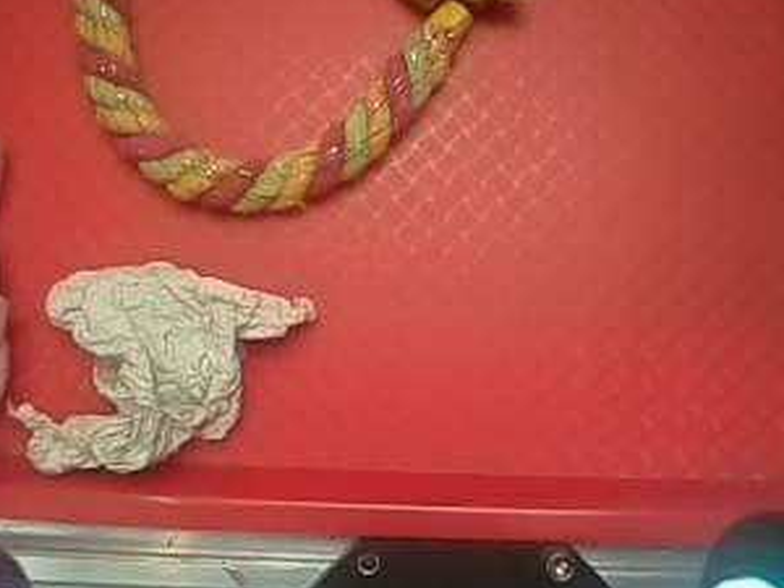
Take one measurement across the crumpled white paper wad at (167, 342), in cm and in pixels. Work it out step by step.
Physical size ≈ 6.3 cm
Endpoints: (132, 472), (187, 270)
Apparent size = √((187 − 132)² + (472 − 270)²) = 209 px
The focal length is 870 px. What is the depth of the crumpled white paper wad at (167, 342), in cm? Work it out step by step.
Depth = focal length × physical size ÷ apparent size = 870 × 6.3 ÷ 209 = 26.2 cm
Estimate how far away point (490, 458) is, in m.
0.28
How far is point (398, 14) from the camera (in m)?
0.30
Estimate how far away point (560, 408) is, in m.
0.28
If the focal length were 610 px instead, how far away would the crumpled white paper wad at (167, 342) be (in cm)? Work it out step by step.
Depth = focal length × physical size ÷ apparent size = 610 × 6.3 ÷ 209 = 18.4 cm
